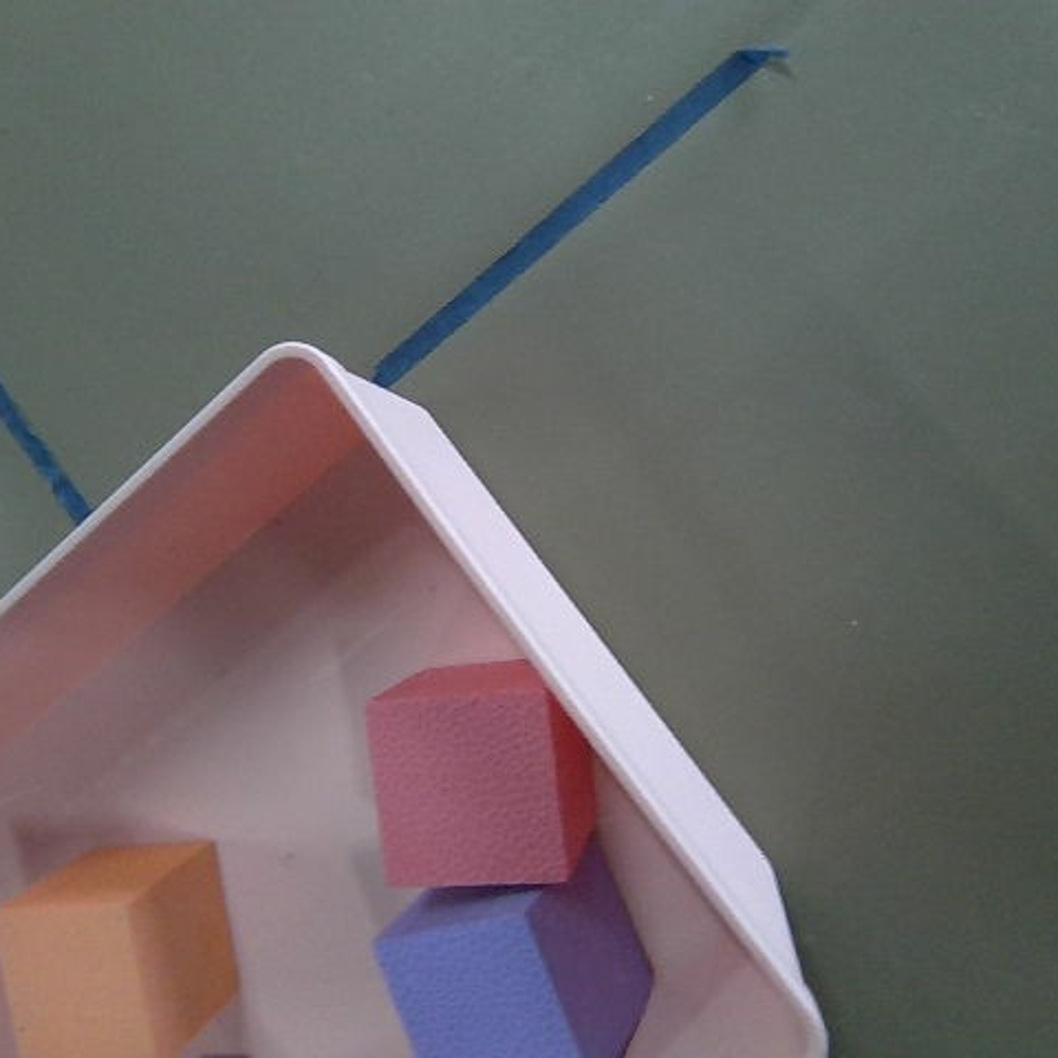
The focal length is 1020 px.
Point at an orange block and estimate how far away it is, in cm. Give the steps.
Position in the image: (115, 946)
Endpoints: (3, 973), (230, 939)
Size in pixels = sqrt((230 - 3)^2 + (973 - 939)^2) = 230 px
Physical size ≈ 8.3 cm
Distance from the camera = focal length * physical size / size in pixels = 1020 * 8.3 / 230 = 36.8 cm
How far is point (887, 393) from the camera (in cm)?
34.1
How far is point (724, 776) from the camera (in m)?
0.362
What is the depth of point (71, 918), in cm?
36.5
